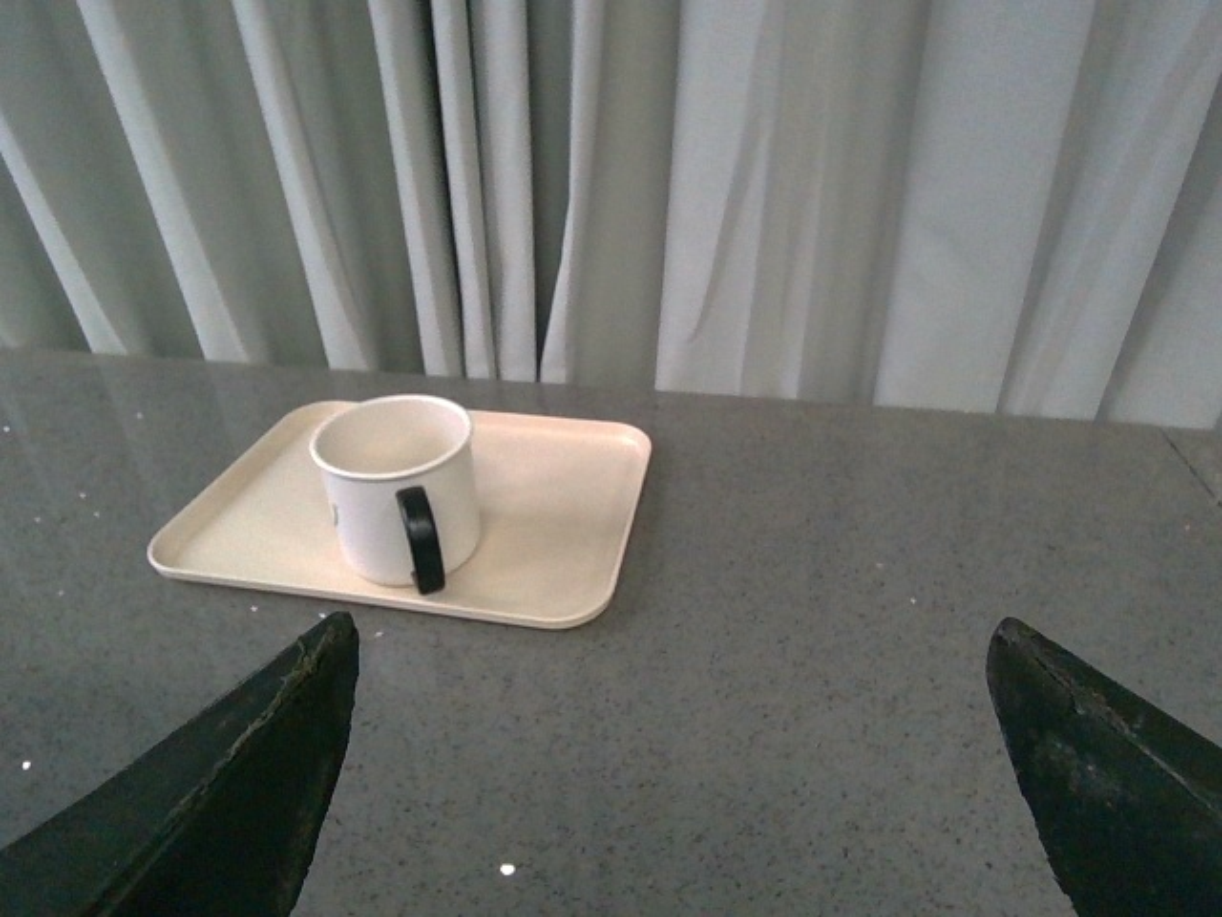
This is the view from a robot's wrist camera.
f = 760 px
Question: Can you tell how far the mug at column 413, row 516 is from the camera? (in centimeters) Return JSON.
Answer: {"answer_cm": 40.7}

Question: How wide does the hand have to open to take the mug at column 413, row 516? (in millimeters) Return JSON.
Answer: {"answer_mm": 81}

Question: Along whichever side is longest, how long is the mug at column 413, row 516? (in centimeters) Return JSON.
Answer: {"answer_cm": 11.9}

